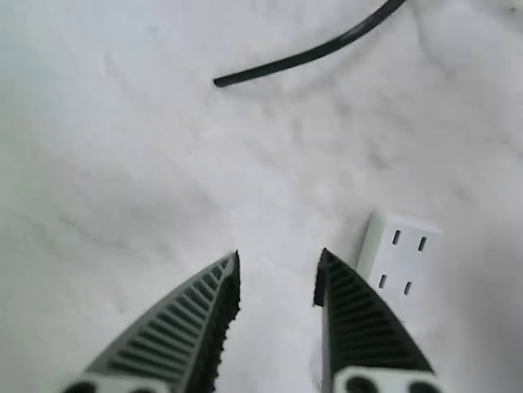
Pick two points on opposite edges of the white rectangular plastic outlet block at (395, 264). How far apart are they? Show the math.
Physical size ≈ 3.5 cm
Edge pixels: (361, 253), (426, 275)
Size in pixels = √((426 - 361)² + (275 - 253)²) = 69 px
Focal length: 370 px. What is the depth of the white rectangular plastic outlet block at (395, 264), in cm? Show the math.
Depth = focal length · physical size / size in pixels = 370 · 3.5 / 69 = 18.8 cm
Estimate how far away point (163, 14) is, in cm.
14.9
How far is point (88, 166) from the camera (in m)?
0.17
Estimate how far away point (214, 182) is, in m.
0.17
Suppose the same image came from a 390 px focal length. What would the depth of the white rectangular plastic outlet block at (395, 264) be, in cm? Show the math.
Depth = focal length · physical size / size in pixels = 390 · 3.5 / 69 = 19.8 cm
